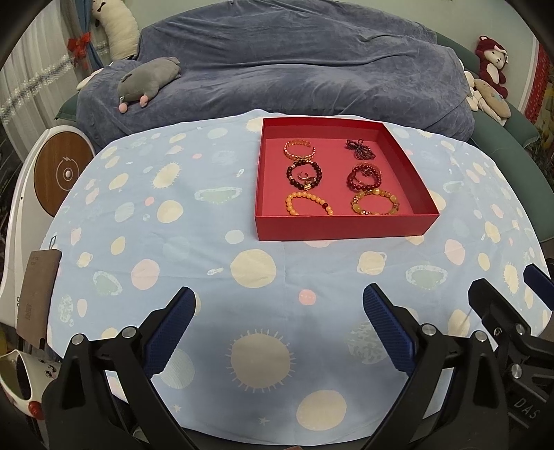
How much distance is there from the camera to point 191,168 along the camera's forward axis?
1.180 ft

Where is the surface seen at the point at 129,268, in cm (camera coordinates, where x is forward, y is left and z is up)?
(24.6, 21.1, -6.2)

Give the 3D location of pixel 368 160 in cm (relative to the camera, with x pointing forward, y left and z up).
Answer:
(36.0, -16.9, 11.9)

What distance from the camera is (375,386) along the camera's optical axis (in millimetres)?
158

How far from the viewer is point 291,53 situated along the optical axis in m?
0.913

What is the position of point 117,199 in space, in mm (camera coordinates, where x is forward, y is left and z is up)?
(327, 309, 49)

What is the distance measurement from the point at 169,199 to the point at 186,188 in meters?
0.034

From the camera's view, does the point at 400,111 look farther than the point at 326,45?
No

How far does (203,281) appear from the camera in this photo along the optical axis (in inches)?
9.35

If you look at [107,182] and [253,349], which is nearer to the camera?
[253,349]

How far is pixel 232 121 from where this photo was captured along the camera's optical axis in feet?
1.515

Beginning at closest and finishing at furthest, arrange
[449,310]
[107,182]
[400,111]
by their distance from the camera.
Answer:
[449,310] → [107,182] → [400,111]

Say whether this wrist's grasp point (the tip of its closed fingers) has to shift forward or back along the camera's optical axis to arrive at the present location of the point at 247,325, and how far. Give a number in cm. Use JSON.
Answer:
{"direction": "forward", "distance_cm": 7.7}

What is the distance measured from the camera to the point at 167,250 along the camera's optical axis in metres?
0.262

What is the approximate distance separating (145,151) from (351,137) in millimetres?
468

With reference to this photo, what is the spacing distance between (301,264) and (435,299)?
0.611 ft

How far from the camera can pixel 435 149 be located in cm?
40.1

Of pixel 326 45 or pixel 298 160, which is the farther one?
pixel 326 45

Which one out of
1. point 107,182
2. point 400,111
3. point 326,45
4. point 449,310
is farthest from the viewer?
point 326,45

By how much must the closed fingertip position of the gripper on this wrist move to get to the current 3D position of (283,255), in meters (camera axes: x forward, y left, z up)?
(0.124, -0.007, -0.002)

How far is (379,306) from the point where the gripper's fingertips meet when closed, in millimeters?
64

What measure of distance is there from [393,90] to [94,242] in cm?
120.1

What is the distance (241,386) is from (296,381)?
0.056 metres

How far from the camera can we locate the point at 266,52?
0.912 meters

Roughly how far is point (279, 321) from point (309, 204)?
0.539 feet

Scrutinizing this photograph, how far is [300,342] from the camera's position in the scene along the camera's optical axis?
0.196 metres

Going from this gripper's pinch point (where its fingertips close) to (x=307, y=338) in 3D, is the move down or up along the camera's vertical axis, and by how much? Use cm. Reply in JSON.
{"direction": "down", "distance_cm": 8.3}
